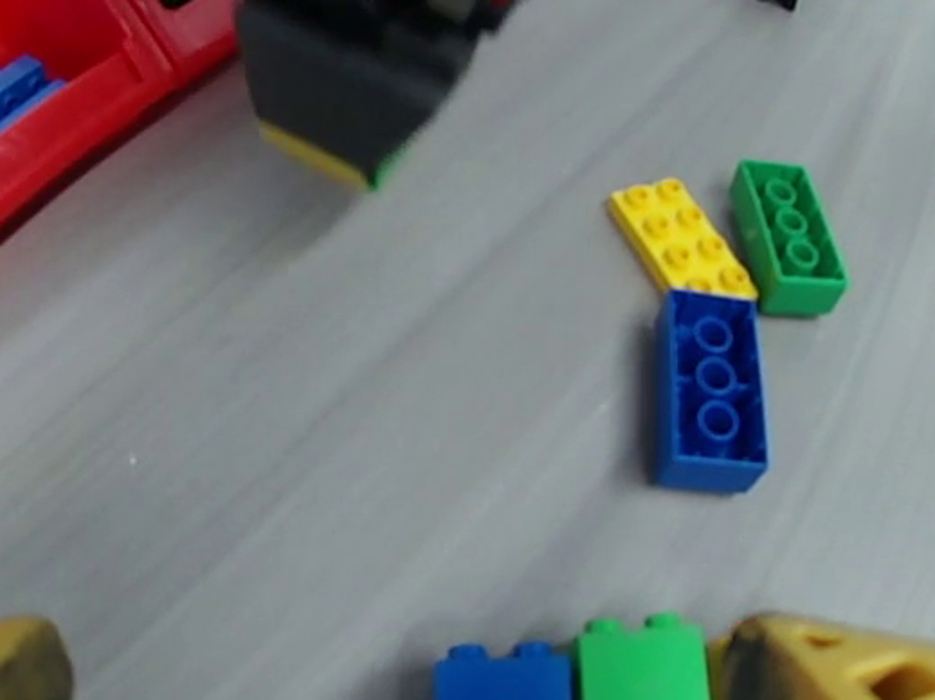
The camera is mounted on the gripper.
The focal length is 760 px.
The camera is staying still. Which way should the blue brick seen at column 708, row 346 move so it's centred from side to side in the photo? Left.
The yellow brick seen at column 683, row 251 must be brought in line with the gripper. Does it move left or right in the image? Left.
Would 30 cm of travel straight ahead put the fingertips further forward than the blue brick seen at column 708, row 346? Yes.
